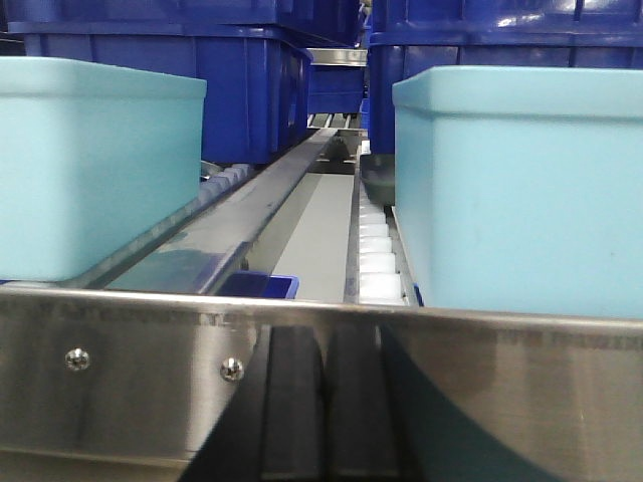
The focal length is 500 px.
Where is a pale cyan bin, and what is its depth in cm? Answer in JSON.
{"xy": [101, 140], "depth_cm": 28.9}
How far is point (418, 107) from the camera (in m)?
0.27
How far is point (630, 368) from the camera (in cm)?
20.4
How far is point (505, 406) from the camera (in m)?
0.20
